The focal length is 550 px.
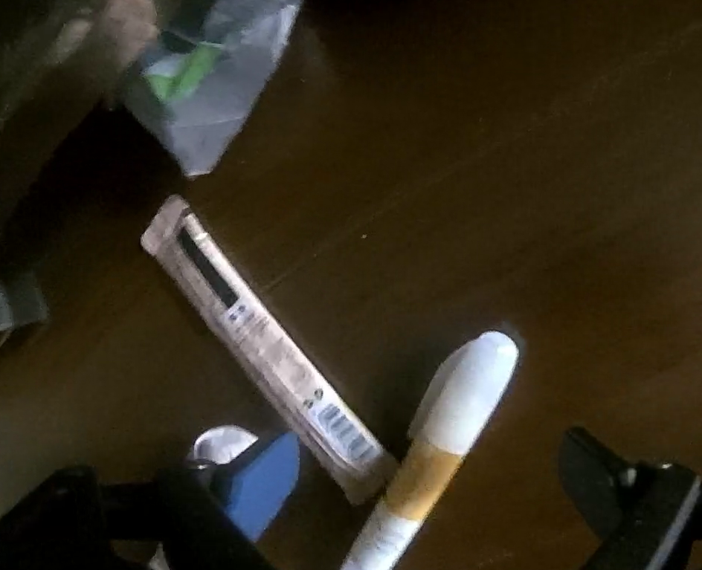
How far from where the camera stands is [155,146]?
250 millimetres

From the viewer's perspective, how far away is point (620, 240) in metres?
0.165

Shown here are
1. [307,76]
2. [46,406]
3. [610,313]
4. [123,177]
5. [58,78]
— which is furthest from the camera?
[46,406]

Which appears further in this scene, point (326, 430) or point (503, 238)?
point (326, 430)

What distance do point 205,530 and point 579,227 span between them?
149 mm

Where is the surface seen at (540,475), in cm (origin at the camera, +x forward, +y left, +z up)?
(18.4, -6.8, -7.0)

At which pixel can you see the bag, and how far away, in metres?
[213, 78], 0.189 metres

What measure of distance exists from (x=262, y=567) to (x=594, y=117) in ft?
0.543

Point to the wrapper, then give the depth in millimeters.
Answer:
[265,345], 222 millimeters

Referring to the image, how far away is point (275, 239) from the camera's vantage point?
22.4cm

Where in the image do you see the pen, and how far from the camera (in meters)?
(443, 457), 0.185 meters

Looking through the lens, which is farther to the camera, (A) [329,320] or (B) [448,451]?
(A) [329,320]

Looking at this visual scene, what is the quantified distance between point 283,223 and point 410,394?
8.4 centimetres

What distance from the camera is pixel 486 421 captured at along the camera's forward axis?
19.2 centimetres

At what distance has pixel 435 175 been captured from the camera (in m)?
0.192

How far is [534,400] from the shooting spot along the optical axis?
0.600 ft

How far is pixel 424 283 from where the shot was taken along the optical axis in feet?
0.649

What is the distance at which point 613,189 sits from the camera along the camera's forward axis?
16.5cm

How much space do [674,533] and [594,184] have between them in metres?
0.130

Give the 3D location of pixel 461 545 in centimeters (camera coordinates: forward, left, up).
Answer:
(20.0, -4.2, -10.4)
